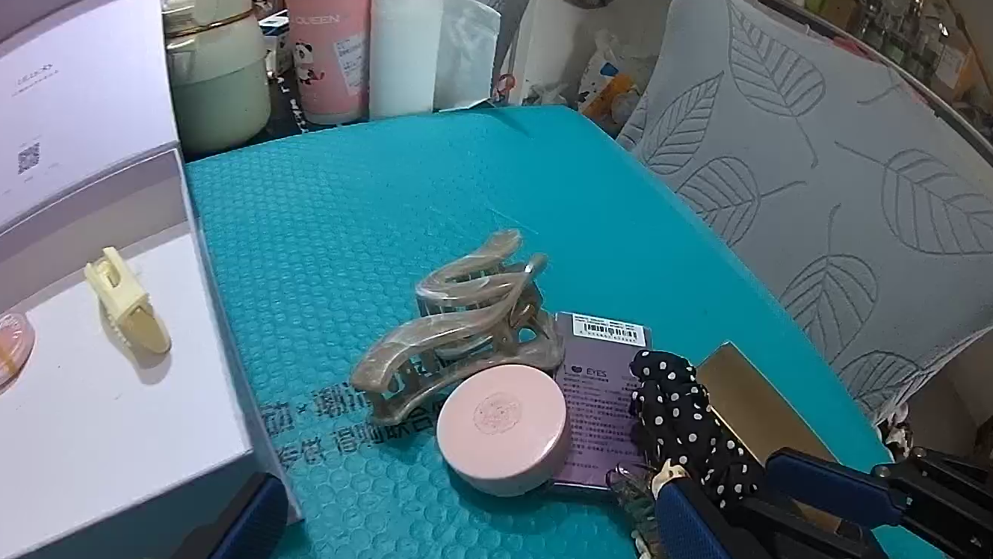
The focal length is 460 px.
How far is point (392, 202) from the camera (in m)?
0.28
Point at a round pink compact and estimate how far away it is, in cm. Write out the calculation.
Location: (504, 425)
Opposite edges: (446, 460), (564, 401)
Size in the image = √((564 − 446)² + (460 − 401)²) = 132 px
Physical size ≈ 4.8 cm
Distance = focal length × physical size / size in the image = 460 × 4.8 / 132 = 16.7 cm
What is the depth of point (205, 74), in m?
0.27
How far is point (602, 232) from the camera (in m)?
0.29
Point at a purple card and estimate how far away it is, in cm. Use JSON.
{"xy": [595, 381], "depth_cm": 19.7}
